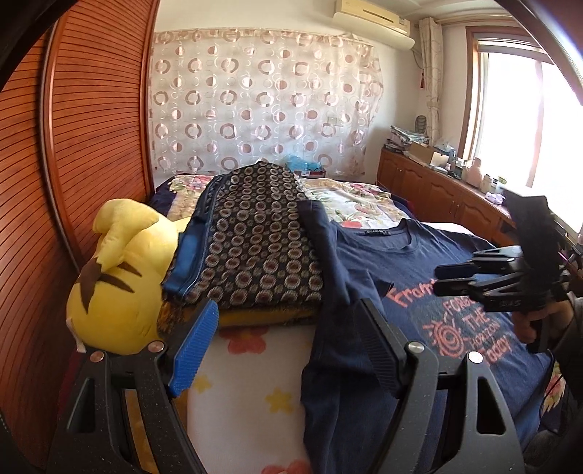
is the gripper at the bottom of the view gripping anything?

no, nothing gripped

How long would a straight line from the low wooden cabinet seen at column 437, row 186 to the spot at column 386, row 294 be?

Approximately 1634 mm.

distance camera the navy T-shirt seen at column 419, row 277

Approximately 324 mm.

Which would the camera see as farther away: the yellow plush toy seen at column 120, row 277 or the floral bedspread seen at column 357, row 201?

The floral bedspread.

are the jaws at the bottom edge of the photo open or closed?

they're open, with the two fingers spread wide apart.

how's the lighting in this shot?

the room is bright, with the window on the right looking blown out.

